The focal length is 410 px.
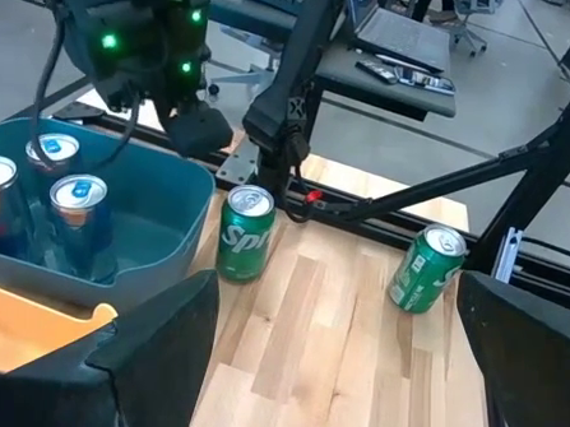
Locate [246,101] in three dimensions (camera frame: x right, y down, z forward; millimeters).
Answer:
(-238, -706, 2617)

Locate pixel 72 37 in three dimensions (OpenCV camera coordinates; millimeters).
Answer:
(-175, -145, 346)

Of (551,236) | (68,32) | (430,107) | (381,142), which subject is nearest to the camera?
(68,32)

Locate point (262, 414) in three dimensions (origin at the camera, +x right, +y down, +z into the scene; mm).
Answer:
(-24, 211, 430)

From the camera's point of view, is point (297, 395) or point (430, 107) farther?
point (430, 107)

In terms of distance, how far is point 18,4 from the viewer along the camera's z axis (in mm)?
3045

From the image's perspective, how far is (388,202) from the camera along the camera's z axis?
0.626 m

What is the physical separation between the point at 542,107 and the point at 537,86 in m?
0.549

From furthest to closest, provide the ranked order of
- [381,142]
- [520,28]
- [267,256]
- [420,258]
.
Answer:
[520,28], [381,142], [267,256], [420,258]

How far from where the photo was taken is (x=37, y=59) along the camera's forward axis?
2.537m

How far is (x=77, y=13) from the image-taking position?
32.1 cm

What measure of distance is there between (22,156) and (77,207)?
6.04 inches

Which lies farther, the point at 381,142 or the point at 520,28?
the point at 520,28

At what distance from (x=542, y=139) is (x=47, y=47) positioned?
2990mm

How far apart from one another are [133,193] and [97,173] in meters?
0.051

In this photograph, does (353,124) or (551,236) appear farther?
(353,124)

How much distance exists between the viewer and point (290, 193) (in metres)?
0.700

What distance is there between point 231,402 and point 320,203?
34.2 centimetres

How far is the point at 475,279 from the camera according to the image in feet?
0.317

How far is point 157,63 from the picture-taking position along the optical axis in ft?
1.260

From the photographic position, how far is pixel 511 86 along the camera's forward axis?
3862 mm

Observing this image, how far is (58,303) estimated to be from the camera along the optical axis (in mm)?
459

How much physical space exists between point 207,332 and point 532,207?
1.920ft
